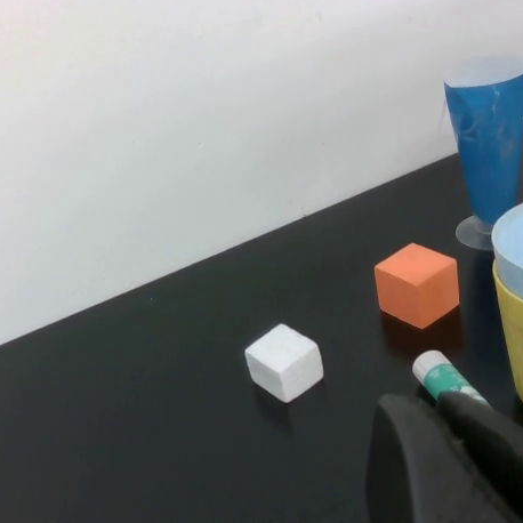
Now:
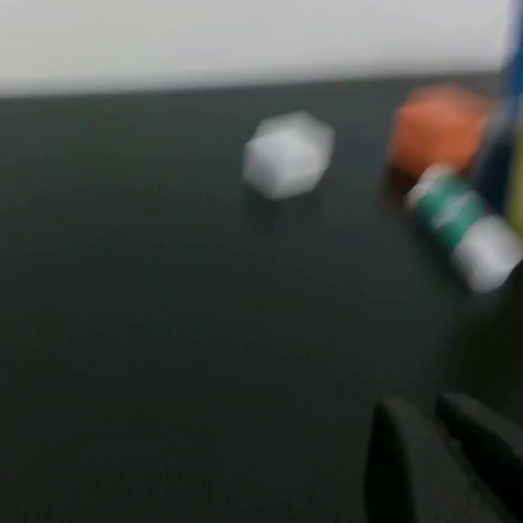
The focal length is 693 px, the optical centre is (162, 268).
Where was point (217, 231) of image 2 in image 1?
[245, 472]
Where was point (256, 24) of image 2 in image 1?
[215, 202]
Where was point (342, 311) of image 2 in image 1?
out of view
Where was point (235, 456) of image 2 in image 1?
out of view
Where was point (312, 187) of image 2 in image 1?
[319, 381]
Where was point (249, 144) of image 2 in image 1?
[246, 339]
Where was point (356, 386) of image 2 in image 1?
out of view
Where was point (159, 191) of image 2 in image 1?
[178, 433]
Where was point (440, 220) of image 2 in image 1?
hidden
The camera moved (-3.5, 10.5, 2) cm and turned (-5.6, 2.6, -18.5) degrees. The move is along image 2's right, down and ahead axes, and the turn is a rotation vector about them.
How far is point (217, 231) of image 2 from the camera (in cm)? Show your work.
Match in image 1: (245, 472)
Lens distortion: small
Without the rotation = (245, 472) rotated by (5.6, -2.6, 18.5) degrees = (156, 411)
Disparity in y = 411 - 231 = 180 px
Pixels from centre = 411 - 268 = 143 px
Depth = (focal length * move down - pixels from centre * move ahead) / disparity = (693 * 10.5 - 143 * 2) / 180 = (7276.5 - 286) / 180 = 6990.5 / 180 = 38.8 cm
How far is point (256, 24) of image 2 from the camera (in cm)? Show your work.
Match in image 1: (215, 202)
Lens distortion: small
Without the rotation = (215, 202) rotated by (5.6, -2.6, 18.5) degrees = (214, 150)
Disparity in y = 150 - 24 = 126 px
Pixels from centre = 150 - 268 = -118 px
Depth = (focal length * move down - pixels from centre * move ahead) / disparity = (693 * 10.5 - (-118) * 2) / 126 = (7276.5 - (-236)) / 126 = 7512.5 / 126 = 59.6 cm
